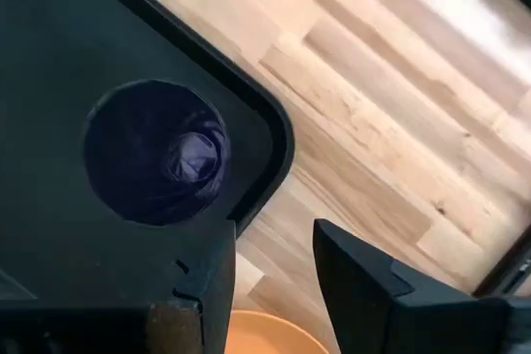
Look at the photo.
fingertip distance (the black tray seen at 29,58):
370 millimeters
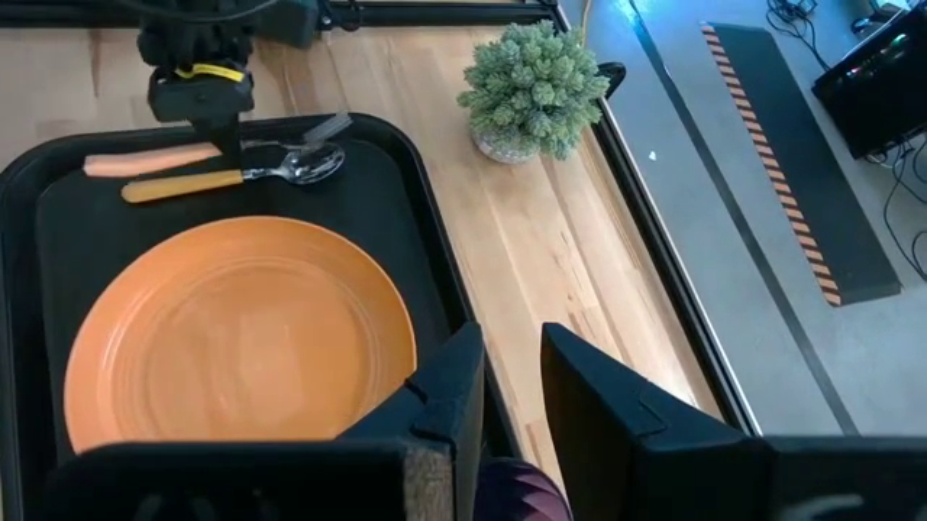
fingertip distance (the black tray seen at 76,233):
447 millimeters
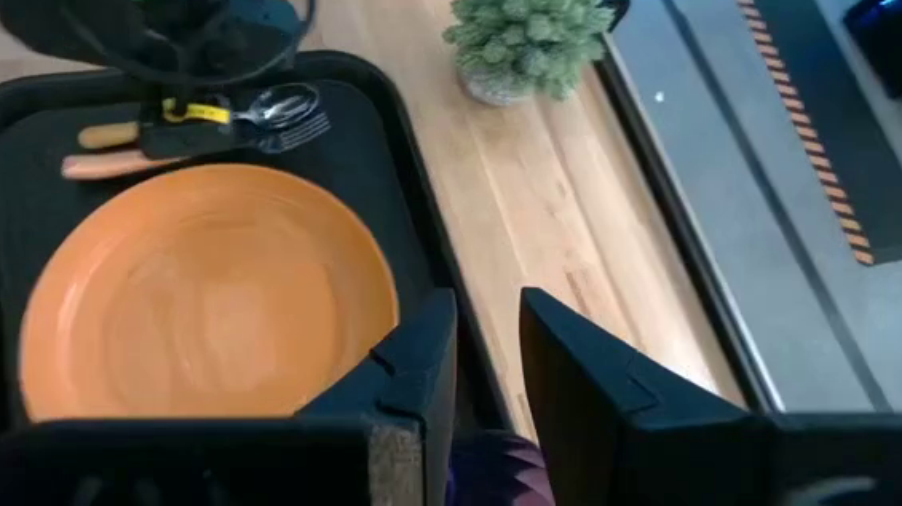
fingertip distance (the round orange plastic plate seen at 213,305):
350 millimeters
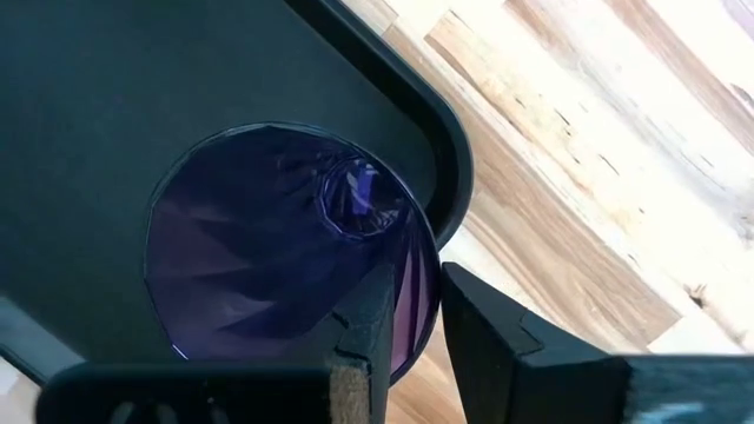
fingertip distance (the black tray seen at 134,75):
264 millimeters
